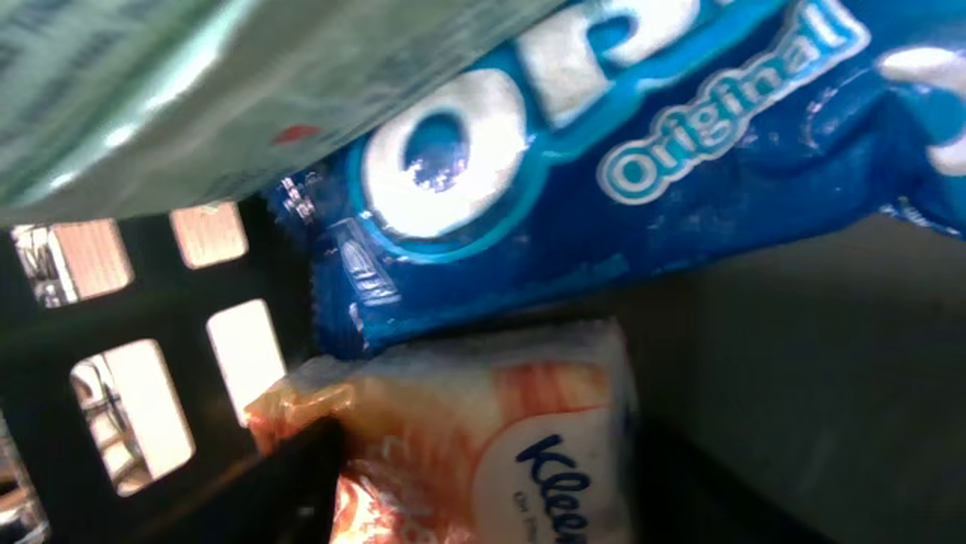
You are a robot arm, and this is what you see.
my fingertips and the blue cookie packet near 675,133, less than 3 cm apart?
no
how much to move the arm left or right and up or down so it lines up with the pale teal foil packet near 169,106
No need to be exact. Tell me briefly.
Adjust 3 cm to the left and 7 cm up.
